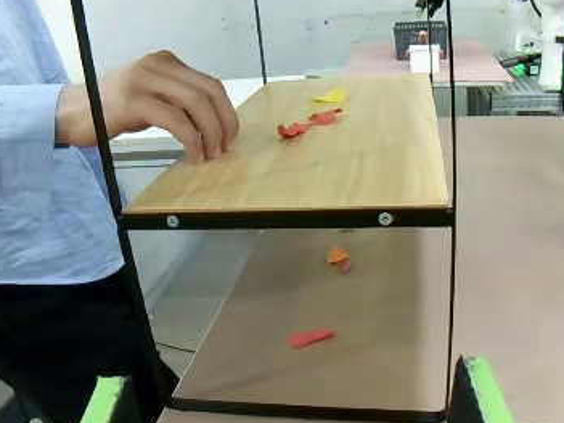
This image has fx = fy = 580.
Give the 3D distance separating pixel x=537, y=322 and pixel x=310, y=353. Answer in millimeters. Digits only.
196
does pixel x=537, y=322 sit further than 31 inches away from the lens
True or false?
false
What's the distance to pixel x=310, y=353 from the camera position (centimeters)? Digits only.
46.6
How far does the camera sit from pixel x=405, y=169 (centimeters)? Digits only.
36.8
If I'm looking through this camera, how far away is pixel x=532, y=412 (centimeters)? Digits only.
36.3
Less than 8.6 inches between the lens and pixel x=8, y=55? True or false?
false
